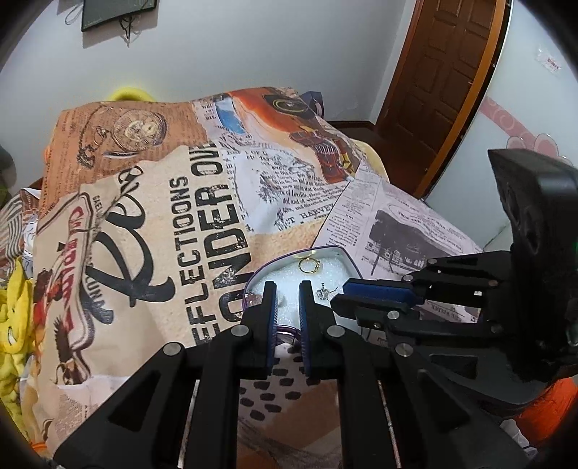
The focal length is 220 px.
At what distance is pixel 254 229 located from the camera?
0.223 meters

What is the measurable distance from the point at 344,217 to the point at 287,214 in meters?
0.070

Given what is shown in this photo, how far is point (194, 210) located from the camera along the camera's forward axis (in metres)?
0.225

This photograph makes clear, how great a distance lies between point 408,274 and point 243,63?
140.3 centimetres

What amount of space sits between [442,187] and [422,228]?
1.055 meters

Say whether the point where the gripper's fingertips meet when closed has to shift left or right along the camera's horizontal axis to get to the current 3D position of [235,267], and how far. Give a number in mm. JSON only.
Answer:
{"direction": "left", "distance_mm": 49}

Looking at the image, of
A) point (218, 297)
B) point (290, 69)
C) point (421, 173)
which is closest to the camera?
point (218, 297)

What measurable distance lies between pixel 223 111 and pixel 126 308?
1.880 ft

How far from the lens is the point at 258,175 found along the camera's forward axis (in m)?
0.275

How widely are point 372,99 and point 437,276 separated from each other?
2.223 m

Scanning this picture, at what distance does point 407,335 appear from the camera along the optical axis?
0.090 metres

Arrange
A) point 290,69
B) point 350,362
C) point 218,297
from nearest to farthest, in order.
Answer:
point 350,362 < point 218,297 < point 290,69

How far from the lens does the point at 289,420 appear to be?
4.61 inches

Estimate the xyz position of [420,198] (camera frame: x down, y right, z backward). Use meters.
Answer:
(-0.204, 0.792, -1.168)

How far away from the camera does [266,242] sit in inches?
8.95

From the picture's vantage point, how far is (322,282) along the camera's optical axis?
0.604 ft

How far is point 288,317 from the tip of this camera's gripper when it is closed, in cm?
3.8

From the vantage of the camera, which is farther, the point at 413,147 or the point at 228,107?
the point at 413,147

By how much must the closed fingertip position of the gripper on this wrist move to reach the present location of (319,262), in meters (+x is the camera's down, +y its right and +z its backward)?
(-0.008, 0.027, -0.065)

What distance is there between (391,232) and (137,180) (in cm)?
32.8

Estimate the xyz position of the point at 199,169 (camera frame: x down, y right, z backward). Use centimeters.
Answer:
(-8.1, -11.4, -25.6)

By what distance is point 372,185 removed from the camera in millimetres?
323

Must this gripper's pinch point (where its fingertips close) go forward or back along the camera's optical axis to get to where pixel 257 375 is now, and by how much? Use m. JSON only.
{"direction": "back", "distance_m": 0.064}

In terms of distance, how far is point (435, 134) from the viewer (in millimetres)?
1365

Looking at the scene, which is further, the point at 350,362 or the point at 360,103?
the point at 360,103

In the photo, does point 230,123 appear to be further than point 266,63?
No

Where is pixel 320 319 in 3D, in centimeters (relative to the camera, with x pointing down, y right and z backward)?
(3.8, 1.3, -9.2)
